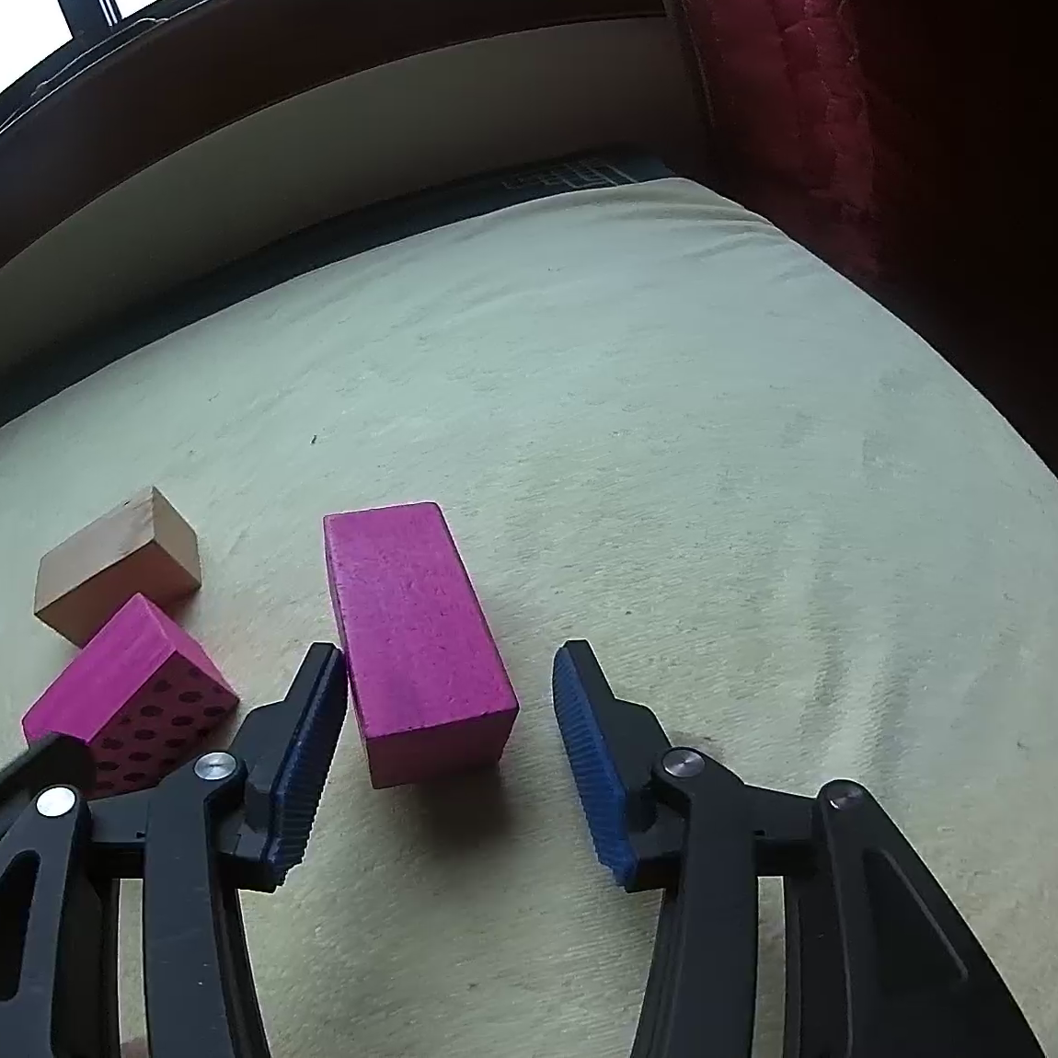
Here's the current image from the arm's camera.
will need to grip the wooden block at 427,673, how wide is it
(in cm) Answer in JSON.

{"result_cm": 2.9}

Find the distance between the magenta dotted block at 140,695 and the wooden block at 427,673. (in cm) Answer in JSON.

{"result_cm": 8.1}

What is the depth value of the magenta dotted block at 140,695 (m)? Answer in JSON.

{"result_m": 0.127}

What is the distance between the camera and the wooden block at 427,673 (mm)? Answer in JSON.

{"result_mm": 107}

